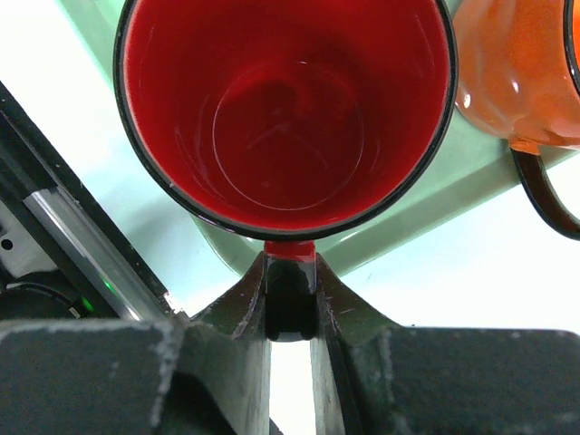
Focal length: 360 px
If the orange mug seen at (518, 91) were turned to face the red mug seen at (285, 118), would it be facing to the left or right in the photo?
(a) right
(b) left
b
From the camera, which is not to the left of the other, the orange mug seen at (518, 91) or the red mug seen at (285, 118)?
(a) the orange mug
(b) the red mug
a
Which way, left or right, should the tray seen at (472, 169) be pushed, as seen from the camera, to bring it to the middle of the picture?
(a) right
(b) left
b
